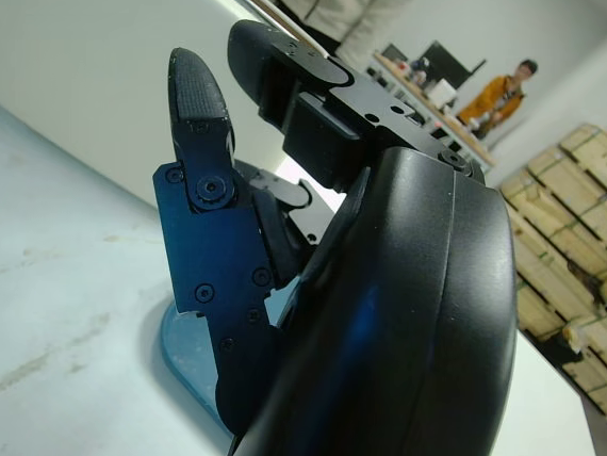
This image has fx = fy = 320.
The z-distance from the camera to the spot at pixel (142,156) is 230 mm.
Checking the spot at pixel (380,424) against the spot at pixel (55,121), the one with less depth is the spot at pixel (380,424).
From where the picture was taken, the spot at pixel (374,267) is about 57 mm away.
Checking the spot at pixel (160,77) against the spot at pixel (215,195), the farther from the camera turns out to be the spot at pixel (160,77).
